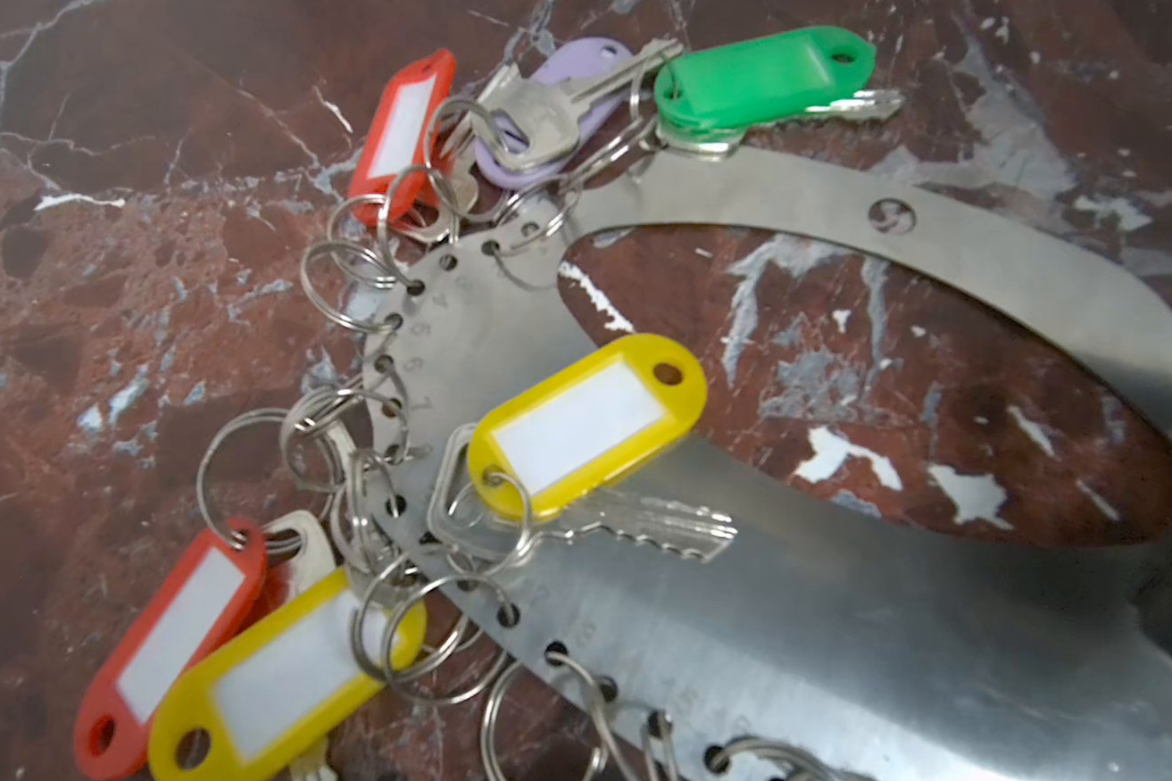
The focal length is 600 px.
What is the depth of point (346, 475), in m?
0.122
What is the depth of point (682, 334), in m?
0.124
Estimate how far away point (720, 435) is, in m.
0.115
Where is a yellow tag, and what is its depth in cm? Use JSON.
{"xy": [584, 428], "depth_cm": 11.1}
